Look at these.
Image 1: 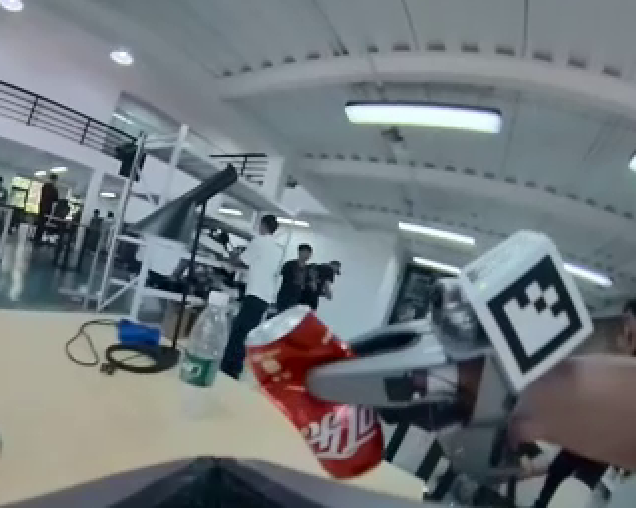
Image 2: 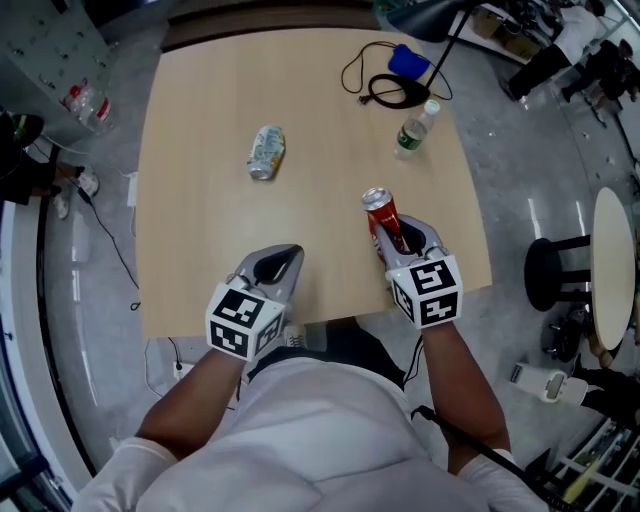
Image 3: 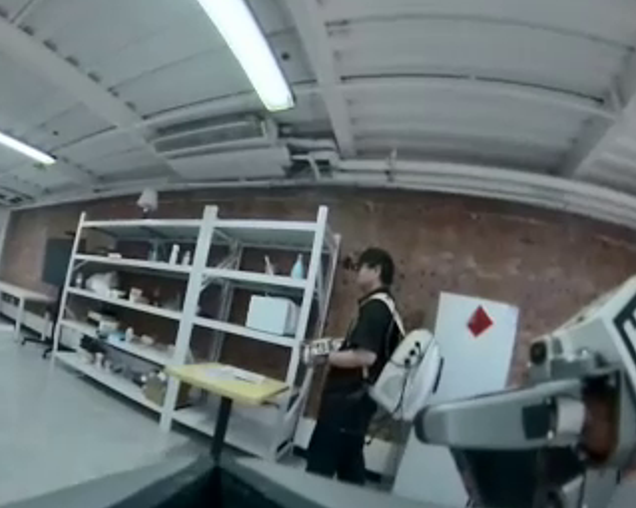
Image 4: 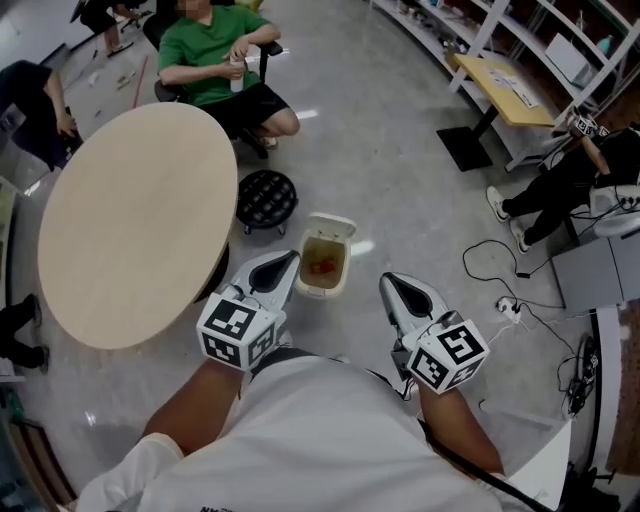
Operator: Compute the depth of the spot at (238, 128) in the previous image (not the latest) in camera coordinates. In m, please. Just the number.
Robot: 2.49
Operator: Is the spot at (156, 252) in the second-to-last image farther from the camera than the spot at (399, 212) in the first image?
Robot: no
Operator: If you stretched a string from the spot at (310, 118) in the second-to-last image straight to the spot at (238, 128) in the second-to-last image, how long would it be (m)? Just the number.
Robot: 0.61
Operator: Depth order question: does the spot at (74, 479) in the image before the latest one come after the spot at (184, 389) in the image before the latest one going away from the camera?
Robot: no
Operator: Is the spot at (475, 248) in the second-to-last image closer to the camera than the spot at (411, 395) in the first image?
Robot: no
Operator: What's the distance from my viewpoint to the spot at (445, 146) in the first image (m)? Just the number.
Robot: 3.26
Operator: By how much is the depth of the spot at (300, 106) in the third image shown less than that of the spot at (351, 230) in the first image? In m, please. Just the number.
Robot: 3.45
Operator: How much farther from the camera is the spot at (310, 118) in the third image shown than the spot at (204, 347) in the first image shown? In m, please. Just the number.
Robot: 2.16
